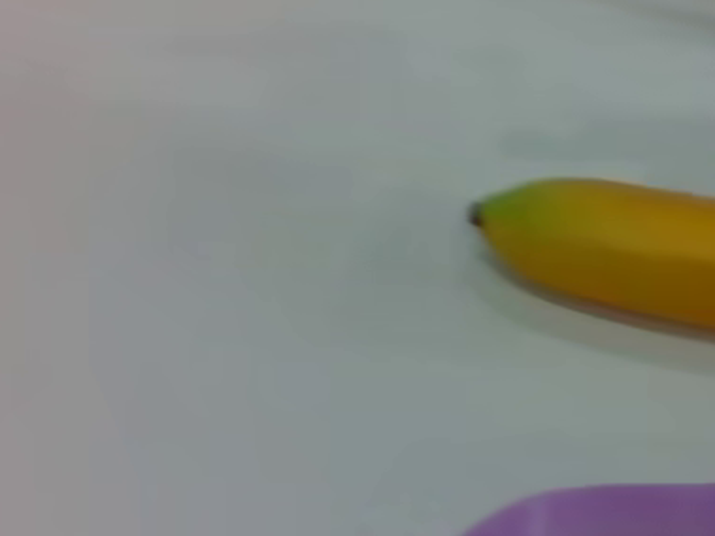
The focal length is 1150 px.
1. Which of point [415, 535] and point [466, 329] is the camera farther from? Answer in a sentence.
Depth comparison of point [415, 535] and point [466, 329]: the farther is point [466, 329].
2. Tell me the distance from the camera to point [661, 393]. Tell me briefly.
Point [661, 393] has a depth from the camera of 387 millimeters.
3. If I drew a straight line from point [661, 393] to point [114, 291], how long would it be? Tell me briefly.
Between point [661, 393] and point [114, 291], the distance is 206 millimeters.
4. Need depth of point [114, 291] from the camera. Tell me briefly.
The photo places point [114, 291] at a depth of 442 millimeters.
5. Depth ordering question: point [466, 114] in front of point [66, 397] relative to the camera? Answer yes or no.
No.
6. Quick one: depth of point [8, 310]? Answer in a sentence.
From the viewpoint of this photo, point [8, 310] is 438 millimeters away.
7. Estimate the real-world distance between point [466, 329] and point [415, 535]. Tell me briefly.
distance from point [466, 329] to point [415, 535] is roughly 86 millimeters
